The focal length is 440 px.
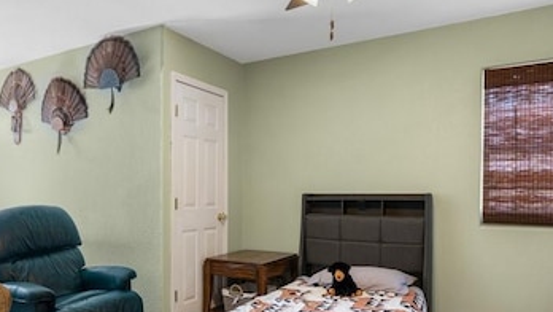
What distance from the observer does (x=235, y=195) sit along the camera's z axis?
4.48m

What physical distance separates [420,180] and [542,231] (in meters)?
0.91

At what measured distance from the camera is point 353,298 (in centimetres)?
312

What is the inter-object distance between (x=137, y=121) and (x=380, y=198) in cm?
218

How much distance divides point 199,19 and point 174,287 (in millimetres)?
2177

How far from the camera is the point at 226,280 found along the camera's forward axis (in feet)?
13.5

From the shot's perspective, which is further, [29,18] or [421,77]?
[421,77]

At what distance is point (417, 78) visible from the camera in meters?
3.94

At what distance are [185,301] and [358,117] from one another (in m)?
2.25

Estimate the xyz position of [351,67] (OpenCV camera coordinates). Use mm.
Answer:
(640, -769, 4190)

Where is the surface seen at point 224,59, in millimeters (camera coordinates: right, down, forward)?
(-539, -931, 4416)

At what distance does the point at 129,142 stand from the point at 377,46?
2306 mm

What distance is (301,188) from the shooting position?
4288 mm

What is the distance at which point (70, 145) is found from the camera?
397 centimetres

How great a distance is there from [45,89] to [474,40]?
3813mm

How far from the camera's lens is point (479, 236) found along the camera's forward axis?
11.9ft

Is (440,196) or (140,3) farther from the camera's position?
(440,196)

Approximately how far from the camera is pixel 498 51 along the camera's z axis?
373 centimetres

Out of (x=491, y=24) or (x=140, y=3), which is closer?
(x=140, y=3)

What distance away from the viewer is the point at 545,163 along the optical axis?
3522 mm

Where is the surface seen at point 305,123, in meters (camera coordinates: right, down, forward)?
(0.25, -0.29, 4.34)
